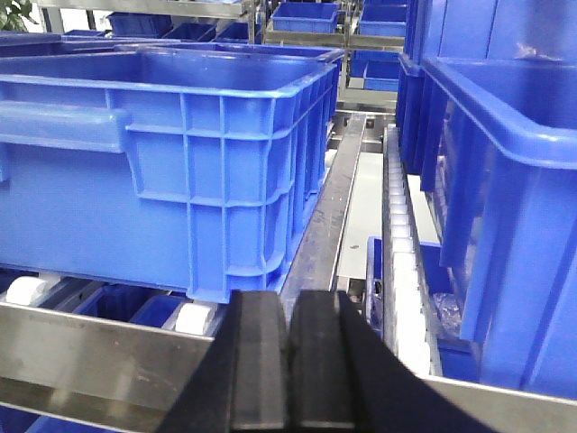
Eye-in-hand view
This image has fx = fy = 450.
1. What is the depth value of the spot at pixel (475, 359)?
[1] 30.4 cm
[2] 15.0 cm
1
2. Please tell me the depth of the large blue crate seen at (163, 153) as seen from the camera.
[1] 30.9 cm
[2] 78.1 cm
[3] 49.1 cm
1
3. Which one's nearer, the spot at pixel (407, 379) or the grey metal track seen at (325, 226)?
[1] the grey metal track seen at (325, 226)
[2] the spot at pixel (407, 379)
2
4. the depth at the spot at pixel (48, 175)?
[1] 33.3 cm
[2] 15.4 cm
1
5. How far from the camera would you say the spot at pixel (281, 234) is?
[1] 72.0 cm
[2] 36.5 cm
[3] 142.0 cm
2
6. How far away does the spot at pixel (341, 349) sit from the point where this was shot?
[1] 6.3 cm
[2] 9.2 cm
2
